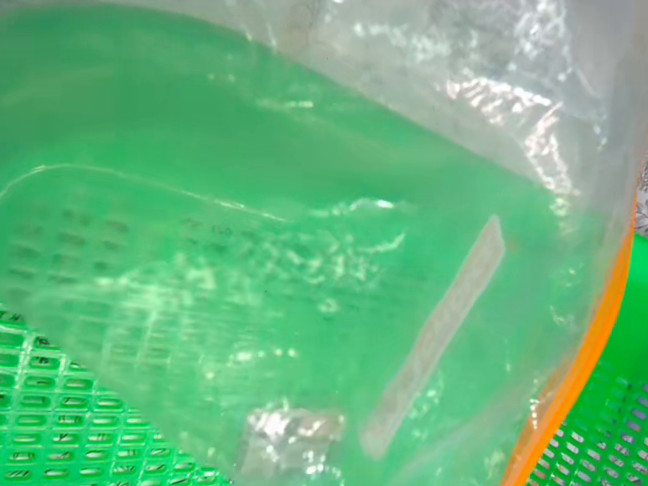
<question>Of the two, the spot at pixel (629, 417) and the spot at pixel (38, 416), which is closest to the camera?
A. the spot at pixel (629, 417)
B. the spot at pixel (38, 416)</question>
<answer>B. the spot at pixel (38, 416)</answer>
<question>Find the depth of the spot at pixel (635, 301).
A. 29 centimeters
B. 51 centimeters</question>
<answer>A. 29 centimeters</answer>
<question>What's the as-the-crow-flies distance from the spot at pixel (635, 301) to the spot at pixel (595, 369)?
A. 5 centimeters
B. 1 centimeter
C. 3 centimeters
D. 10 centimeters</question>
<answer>A. 5 centimeters</answer>
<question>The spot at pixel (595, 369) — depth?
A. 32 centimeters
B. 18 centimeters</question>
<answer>A. 32 centimeters</answer>
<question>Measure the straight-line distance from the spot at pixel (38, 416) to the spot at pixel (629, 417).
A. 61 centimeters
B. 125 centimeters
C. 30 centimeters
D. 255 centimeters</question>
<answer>C. 30 centimeters</answer>
